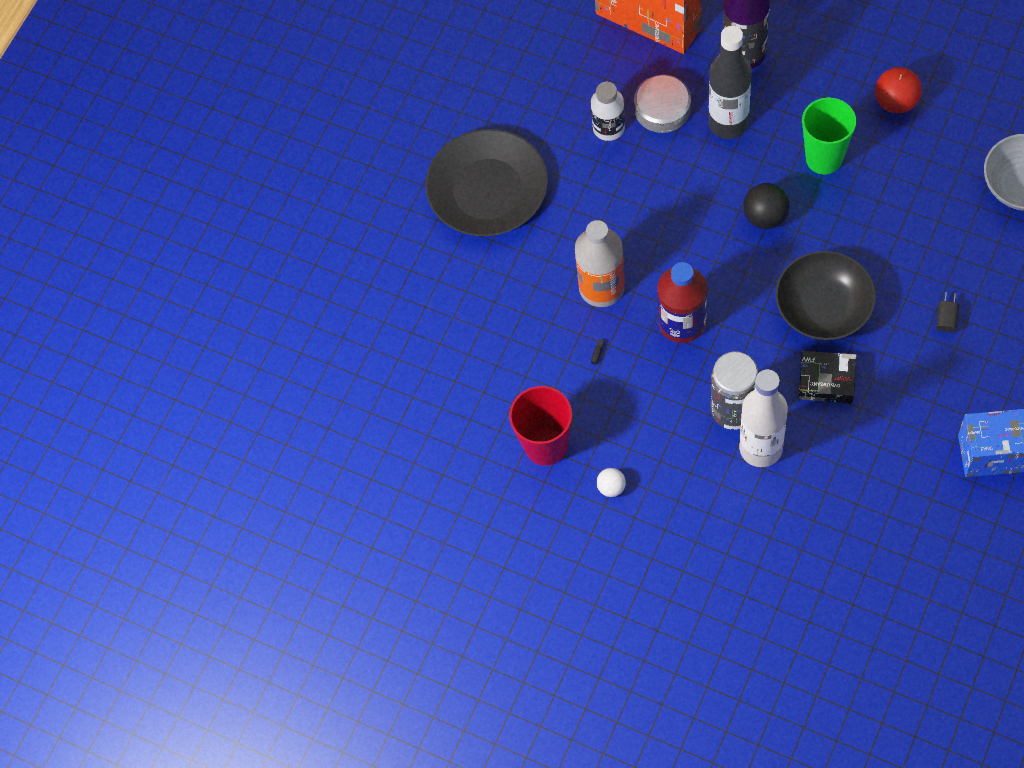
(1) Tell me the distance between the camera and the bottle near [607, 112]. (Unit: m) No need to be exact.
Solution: 2.9
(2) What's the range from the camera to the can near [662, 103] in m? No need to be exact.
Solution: 2.9
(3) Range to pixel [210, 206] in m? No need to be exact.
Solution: 3.0
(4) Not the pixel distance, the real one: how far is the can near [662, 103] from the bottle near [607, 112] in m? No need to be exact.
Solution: 0.1
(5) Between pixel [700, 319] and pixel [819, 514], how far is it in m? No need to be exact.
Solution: 0.3
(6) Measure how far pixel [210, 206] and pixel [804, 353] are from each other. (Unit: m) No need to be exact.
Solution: 0.9
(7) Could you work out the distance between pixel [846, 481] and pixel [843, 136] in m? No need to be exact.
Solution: 0.5
